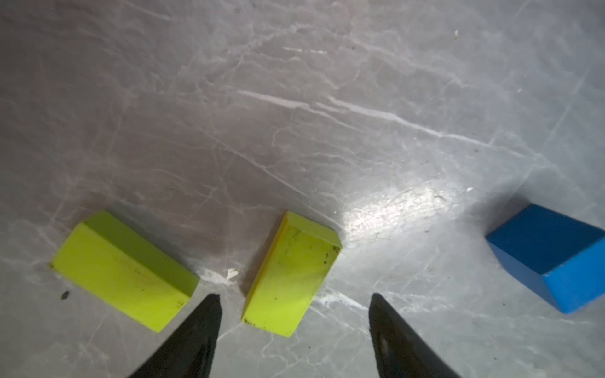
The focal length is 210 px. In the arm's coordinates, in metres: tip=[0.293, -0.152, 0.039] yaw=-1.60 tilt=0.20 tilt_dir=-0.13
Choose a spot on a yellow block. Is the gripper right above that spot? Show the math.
Yellow block: pixel (305, 246)
Where the gripper would land: (292, 285)
Gap right in the image ≈ 0.006 m
Gap up in the image ≈ 0.021 m
Image right, in the arm's axes = (cos(yaw), sin(yaw)) = (cos(-1.60), sin(-1.60)) = (-0.029, -1.000)
Image up, in the arm's axes = (-sin(yaw), cos(yaw)) = (1.000, -0.029)
Move = gap right · image right + gap up · image up = 0.006 · (-0.029, -1.000) + 0.021 · (1.000, -0.029) = (0.021, -0.007) m
New position = tip + move = (0.293, -0.152) + (0.021, -0.007) = (0.314, -0.159) m
Distance to move = √(0.021² + (-0.007)²) = 0.022 m
Lined up (within 0.02 m)? 0.022 ≥ 0.02, so no
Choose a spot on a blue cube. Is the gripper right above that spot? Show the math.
Blue cube: pixel (547, 247)
Where the gripper would land: (292, 285)
Gap right in the image ≈ 0.118 m
Gap up in the image ≈ 0.022 m
Image right, in the arm's axes = (cos(yaw), sin(yaw)) = (cos(-1.60), sin(-1.60)) = (-0.029, -1.000)
Image up, in the arm's axes = (-sin(yaw), cos(yaw)) = (1.000, -0.029)
Move = gap right · image right + gap up · image up = 0.118 · (-0.029, -1.000) + 0.022 · (1.000, -0.029) = (0.019, -0.119) m
New position = tip + move = (0.293, -0.152) + (0.019, -0.119) = (0.312, -0.271) m
Distance to move = √(0.019² + (-0.119)²) = 0.121 m
Lined up (within 0.02 m)? 0.121 ≥ 0.02, so no
